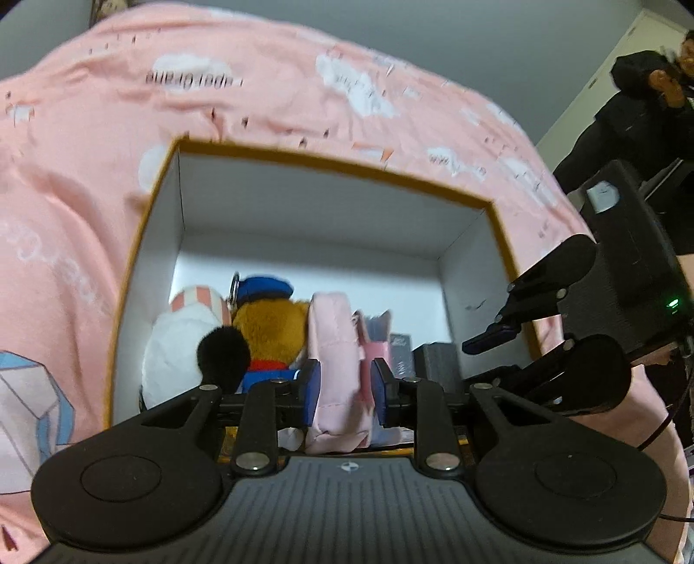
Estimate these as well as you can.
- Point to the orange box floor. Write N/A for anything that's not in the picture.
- N/A
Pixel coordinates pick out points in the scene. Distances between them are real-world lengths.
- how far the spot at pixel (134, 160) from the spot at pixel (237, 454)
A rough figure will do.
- Approx. 10 inches.
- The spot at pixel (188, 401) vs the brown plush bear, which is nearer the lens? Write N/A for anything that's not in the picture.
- The spot at pixel (188, 401).
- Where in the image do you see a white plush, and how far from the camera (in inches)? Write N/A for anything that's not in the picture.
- (174, 347), 6 inches
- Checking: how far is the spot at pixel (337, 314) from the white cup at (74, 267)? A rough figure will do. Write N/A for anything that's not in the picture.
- N/A
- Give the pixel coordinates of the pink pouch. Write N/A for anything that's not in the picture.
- (334, 347)
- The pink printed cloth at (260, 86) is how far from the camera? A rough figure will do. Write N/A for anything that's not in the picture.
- Approx. 17 inches.
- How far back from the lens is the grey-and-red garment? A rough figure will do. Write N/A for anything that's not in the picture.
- N/A
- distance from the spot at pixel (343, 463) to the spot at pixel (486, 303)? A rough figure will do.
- Approx. 10 inches.
